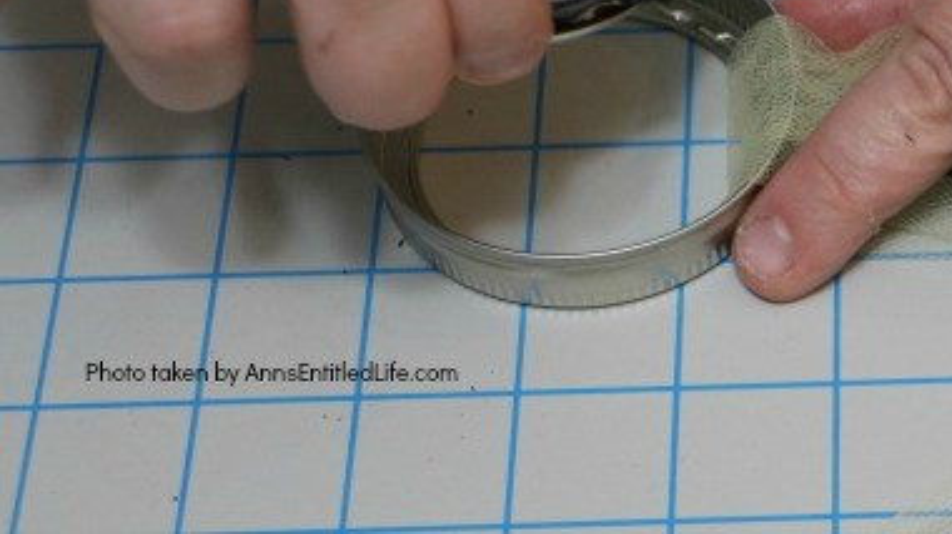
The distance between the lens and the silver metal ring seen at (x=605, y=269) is 0.488 metres.
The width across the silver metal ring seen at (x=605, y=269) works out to 0.067 metres.
